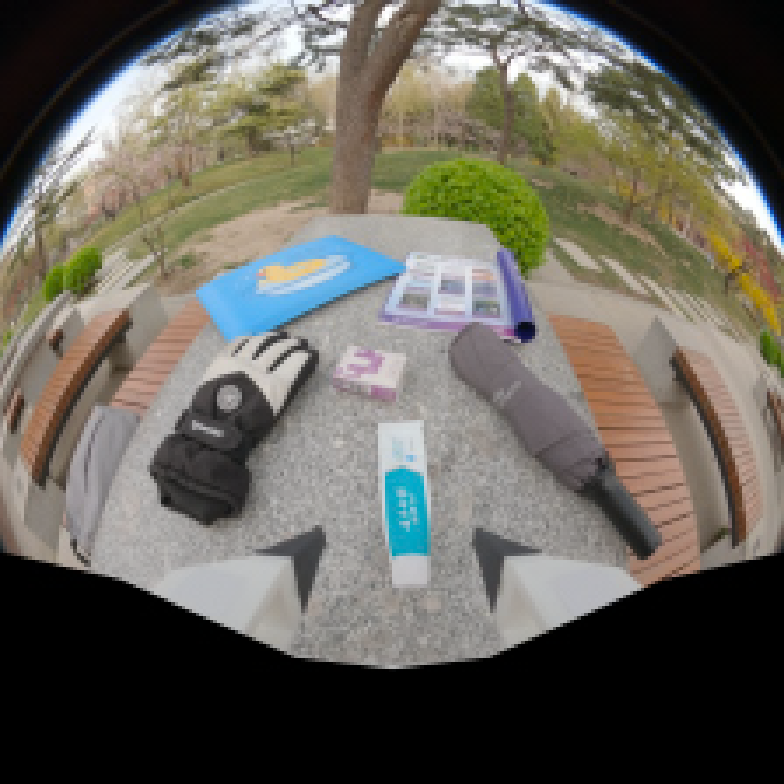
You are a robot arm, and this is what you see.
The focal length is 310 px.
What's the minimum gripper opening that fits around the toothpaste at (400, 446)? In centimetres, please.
3.7
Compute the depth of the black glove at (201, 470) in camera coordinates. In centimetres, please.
22.3
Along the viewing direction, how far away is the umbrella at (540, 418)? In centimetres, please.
26.6
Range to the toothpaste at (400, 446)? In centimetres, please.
29.0
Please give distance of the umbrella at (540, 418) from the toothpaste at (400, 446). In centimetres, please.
13.7
